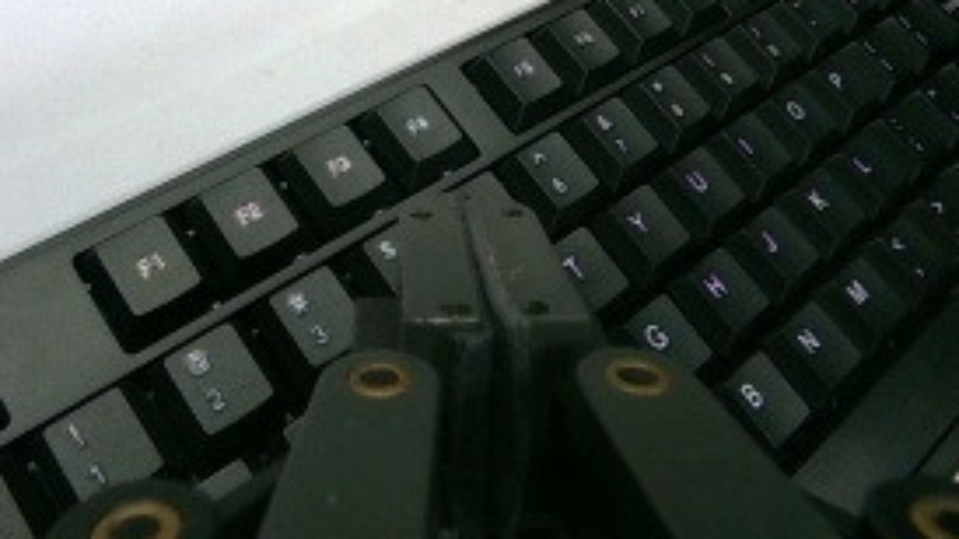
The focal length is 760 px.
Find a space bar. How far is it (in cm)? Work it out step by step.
Position in the image: (876, 449)
Opposite edges: (880, 382), (939, 432)
Size in pixels = √((939 - 880)² + (432 - 382)²) = 77 px
Physical size ≈ 1.4 cm
Depth = focal length × physical size / size in pixels = 760 × 1.4 / 77 = 13.8 cm
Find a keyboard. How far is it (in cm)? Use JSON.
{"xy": [803, 124], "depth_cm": 17.4}
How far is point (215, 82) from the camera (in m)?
0.169
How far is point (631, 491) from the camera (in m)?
0.057
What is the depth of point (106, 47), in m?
0.167
